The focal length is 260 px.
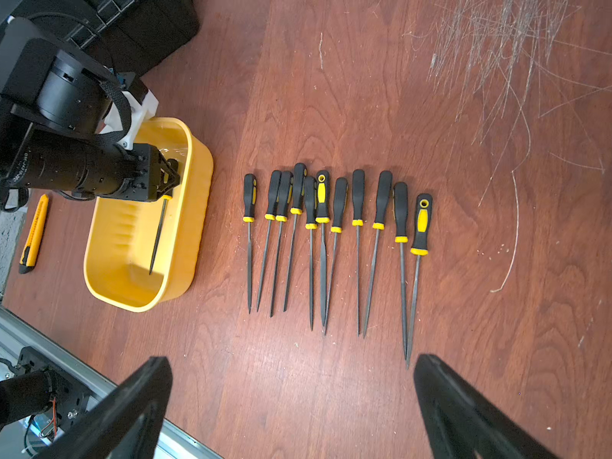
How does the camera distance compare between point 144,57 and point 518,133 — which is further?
point 144,57

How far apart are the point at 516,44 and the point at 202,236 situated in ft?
1.42

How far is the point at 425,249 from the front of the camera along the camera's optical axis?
0.28 metres

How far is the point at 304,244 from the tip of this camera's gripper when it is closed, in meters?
0.23

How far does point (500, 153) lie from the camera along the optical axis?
0.27 m

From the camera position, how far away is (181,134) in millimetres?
364

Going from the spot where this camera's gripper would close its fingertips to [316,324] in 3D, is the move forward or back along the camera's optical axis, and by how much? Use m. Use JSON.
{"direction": "forward", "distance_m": 0.212}

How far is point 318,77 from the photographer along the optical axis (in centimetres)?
34.3

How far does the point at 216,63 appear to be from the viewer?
15.84 inches

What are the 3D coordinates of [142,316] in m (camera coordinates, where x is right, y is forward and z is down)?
(-0.259, 0.396, 0.128)

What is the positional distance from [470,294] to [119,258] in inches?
19.05

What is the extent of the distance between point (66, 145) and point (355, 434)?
1.333 ft

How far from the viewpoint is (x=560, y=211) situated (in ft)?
0.83

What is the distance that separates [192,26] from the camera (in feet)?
1.34

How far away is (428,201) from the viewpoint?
280mm

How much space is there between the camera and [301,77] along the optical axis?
35.1 centimetres

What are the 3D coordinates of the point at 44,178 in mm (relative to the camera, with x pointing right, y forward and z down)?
(-249, 232, -45)

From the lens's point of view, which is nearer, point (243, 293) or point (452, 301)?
point (452, 301)

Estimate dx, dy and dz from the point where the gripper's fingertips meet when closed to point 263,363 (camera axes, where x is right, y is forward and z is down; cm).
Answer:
(-5.1, 22.8, 10.7)

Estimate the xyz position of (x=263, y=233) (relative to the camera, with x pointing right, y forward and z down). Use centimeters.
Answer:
(-5.8, 34.3, 0.5)

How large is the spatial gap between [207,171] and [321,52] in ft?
0.71

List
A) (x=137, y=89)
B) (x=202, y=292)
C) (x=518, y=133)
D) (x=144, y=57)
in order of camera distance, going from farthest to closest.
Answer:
(x=144, y=57), (x=202, y=292), (x=137, y=89), (x=518, y=133)

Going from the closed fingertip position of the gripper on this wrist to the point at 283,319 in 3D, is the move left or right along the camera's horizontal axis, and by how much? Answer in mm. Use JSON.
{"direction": "left", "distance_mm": 25}

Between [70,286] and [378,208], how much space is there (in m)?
0.56

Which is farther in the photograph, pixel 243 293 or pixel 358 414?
pixel 243 293

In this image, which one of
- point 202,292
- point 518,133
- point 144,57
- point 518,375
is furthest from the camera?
point 144,57

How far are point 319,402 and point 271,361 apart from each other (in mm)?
71
